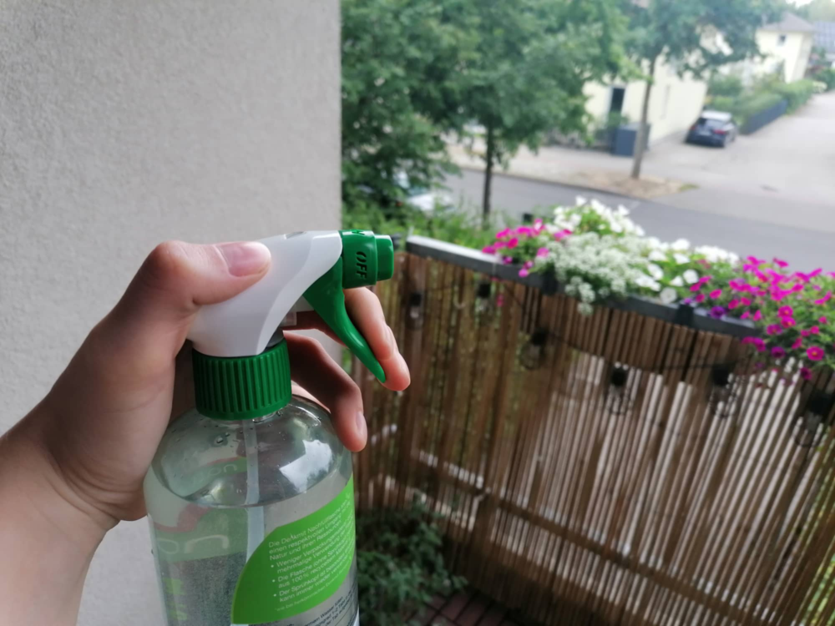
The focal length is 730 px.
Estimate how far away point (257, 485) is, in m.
0.281
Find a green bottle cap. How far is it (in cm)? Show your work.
Location: (242, 384)
Endpoints: (194, 391), (289, 376)
Span in pixels = √((289 - 194)² + (391 - 376)²) = 96 px
Real span ≈ 3.5 cm
Depth = focal length · real span / span in pixels = 730 · 3.5 / 96 = 26.6 cm
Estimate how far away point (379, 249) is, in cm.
27.5
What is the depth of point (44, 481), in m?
0.286
